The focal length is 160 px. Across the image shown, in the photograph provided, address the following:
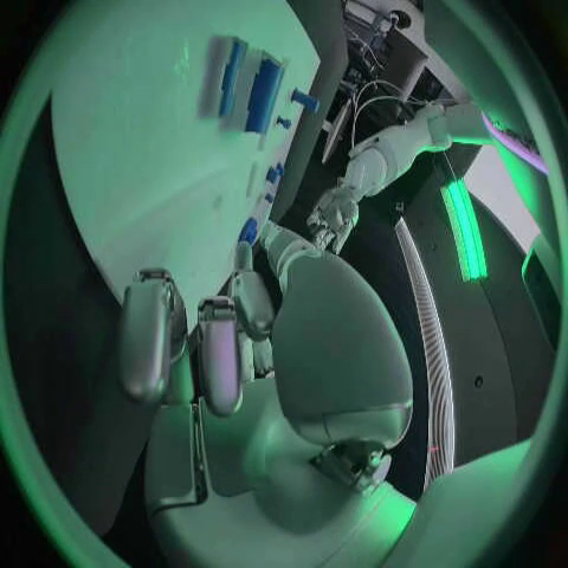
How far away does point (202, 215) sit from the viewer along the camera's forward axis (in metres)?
0.162

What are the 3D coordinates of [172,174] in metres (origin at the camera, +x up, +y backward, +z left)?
(0.069, -0.097, 0.085)

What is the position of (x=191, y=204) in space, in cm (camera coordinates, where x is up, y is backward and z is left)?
(6.2, -13.4, 8.7)

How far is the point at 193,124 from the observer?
89mm

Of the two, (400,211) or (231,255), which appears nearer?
(231,255)

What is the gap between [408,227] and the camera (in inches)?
90.38

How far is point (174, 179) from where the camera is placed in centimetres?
10.1

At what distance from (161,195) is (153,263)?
0.165ft

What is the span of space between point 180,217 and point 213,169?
0.052m

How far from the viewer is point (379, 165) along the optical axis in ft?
1.023

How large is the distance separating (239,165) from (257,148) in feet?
0.135

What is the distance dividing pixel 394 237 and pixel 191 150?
3192 millimetres

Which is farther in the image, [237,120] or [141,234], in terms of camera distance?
[237,120]

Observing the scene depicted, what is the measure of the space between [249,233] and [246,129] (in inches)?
7.60

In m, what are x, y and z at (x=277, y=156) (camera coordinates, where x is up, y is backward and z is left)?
(0.197, -0.271, 0.005)

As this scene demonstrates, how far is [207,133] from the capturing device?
0.106 meters

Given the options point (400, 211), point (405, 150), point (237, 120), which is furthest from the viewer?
point (400, 211)

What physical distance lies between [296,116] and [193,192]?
25.0 cm

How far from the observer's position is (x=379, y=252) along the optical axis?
1832 millimetres

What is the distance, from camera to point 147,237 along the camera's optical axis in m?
0.100

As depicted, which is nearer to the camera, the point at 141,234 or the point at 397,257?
the point at 141,234

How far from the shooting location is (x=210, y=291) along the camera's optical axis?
290 millimetres

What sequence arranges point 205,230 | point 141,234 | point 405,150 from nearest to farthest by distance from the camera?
point 141,234
point 205,230
point 405,150
